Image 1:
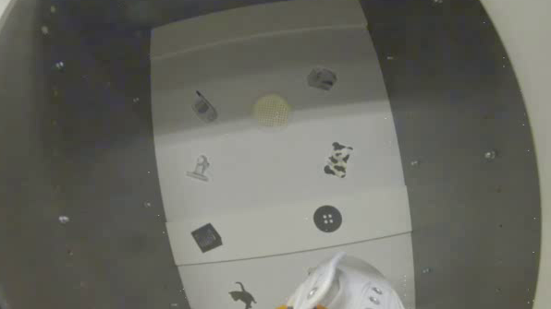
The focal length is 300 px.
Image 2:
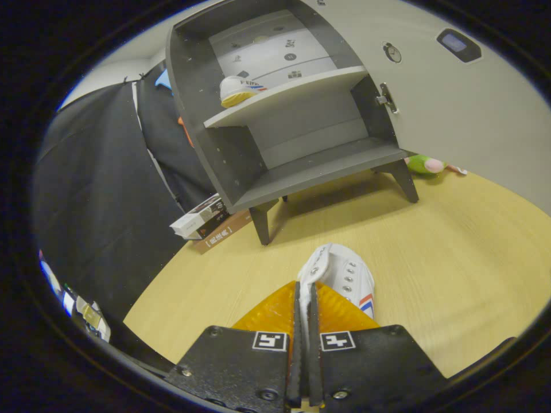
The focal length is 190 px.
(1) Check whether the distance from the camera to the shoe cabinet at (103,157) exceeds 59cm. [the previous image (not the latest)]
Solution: Nope
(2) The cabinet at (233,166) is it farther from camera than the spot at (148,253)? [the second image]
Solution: Nope
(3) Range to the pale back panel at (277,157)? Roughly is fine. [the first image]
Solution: About 38cm.
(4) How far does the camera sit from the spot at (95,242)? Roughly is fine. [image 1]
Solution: I'd estimate 23cm.
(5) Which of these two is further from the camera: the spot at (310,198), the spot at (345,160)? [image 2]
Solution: Probably the spot at (310,198).
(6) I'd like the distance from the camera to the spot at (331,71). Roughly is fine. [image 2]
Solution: The spot at (331,71) sits about 24cm away.
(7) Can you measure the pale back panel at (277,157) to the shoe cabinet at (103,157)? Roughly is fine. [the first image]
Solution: approx 21cm
